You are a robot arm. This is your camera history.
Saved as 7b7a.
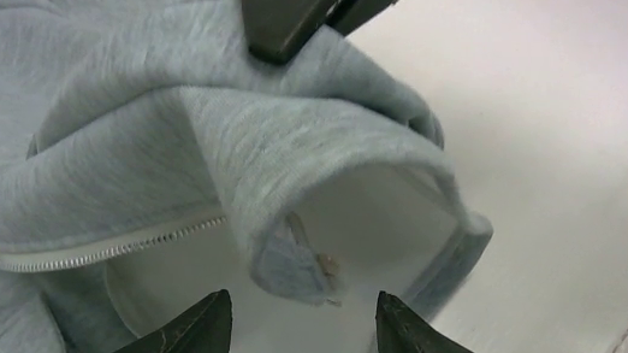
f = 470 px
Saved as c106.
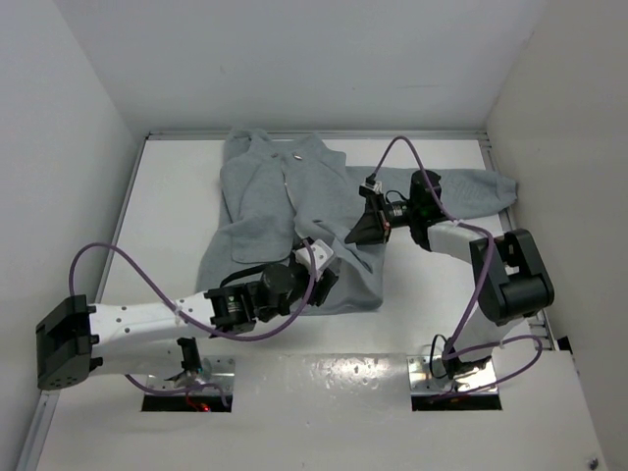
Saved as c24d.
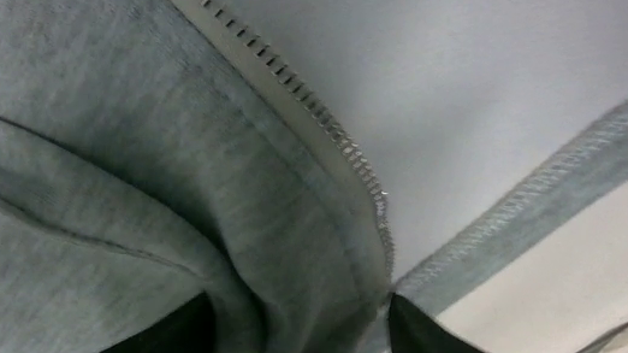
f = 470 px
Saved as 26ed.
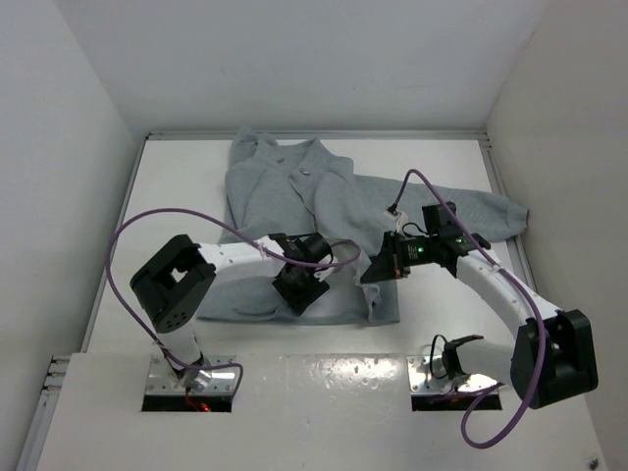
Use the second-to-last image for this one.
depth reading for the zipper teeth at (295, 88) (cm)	10.6
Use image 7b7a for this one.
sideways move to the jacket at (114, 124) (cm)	left by 6.0
